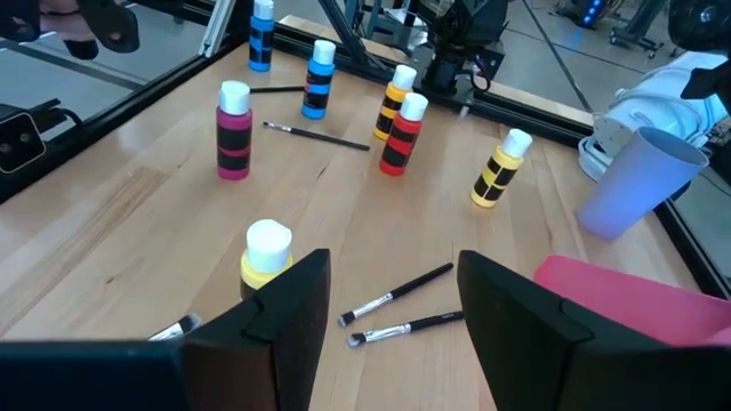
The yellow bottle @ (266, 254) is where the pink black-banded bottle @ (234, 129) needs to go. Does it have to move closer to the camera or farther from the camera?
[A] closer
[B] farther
[A] closer
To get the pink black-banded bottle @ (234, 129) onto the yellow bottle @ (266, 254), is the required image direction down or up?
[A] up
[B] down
[B] down
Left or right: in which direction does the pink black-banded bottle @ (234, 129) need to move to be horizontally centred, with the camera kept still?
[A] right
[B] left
[A] right
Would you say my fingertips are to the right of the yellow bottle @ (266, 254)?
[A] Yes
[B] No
[A] Yes
